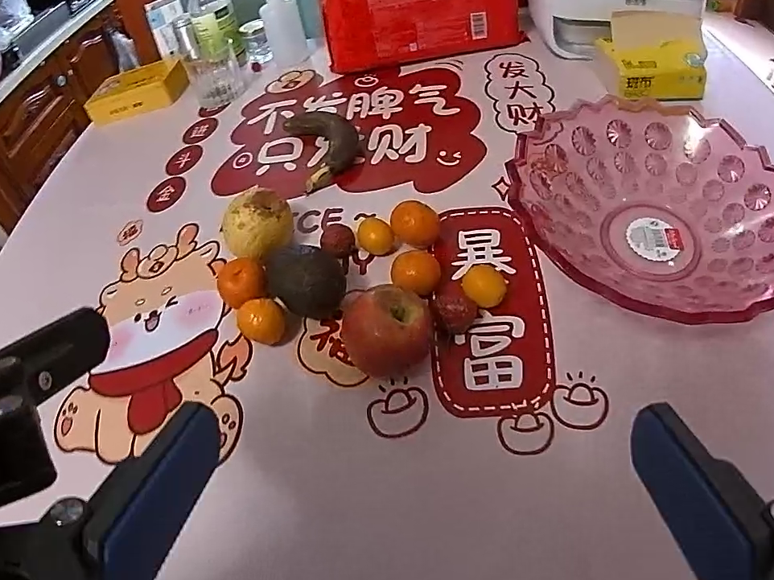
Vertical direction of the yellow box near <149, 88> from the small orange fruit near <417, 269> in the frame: up
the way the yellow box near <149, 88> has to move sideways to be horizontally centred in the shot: right.
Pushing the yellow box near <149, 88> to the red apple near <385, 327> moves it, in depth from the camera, closer
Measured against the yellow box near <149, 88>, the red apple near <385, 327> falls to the right in the image.
